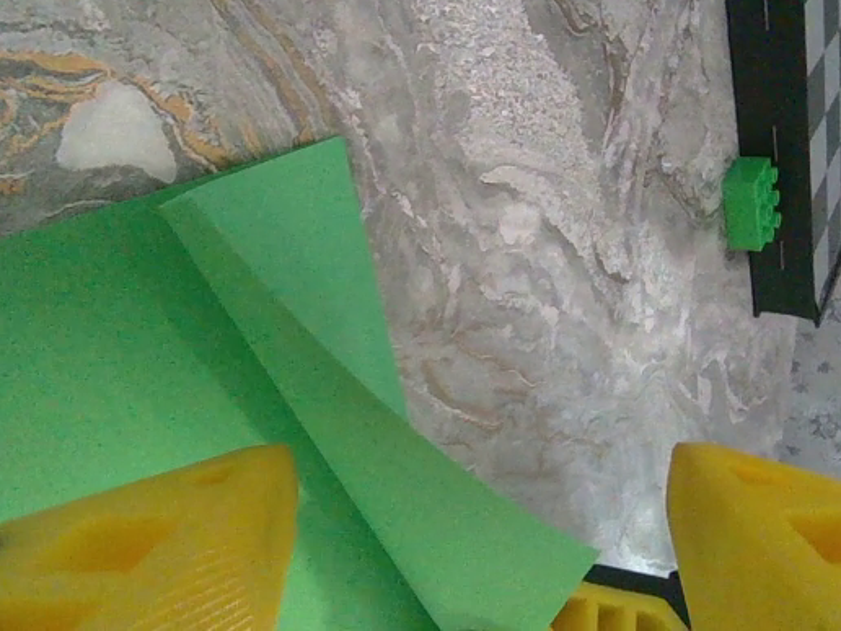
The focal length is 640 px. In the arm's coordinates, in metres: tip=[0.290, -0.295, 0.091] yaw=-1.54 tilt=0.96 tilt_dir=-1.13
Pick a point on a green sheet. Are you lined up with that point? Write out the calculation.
Green sheet: at (98, 369)
Where the gripper would land if lowered straight down: (216, 383)
Gap right in the image ≈ -0.023 m
Gap up in the image ≈ 0.008 m
Image right, in the arm's axes = (cos(yaw), sin(yaw)) = (cos(-1.54), sin(-1.54)) = (0.031, -1.000)
Image up, in the arm's axes = (-sin(yaw), cos(yaw)) = (1.000, 0.031)
Move = gap right × image right + gap up × image up = -0.023 × (0.031, -1.000) + 0.008 × (1.000, 0.031) = (0.007, 0.023) m
Target = tip + move = (0.290, -0.295) + (0.007, 0.023) = (0.297, -0.272) m
Distance to move = √(0.007² + 0.023²) = 0.024 m
Lined up (within 0.02 m)? 0.024 ≥ 0.02, so no
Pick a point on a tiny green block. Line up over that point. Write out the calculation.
Tiny green block: at (750, 194)
Where the gripper would land if lowered straight down: (216, 383)
Gap right in the image ≈ 0.324 m
Gap up in the image ≈ 0.030 m
Image right, in the arm's axes = (cos(yaw), sin(yaw)) = (cos(-1.54), sin(-1.54)) = (0.031, -1.000)
Image up, in the arm's axes = (-sin(yaw), cos(yaw)) = (1.000, 0.031)
Move = gap right × image right + gap up × image up = 0.324 × (0.031, -1.000) + 0.030 × (1.000, 0.031) = (0.040, -0.323) m
Target = tip + move = (0.290, -0.295) + (0.040, -0.323) = (0.330, -0.618) m
Distance to move = √(0.040² + (-0.323)²) = 0.325 m
Already lined up (within 0.02 m)? 0.325 ≥ 0.02, so no
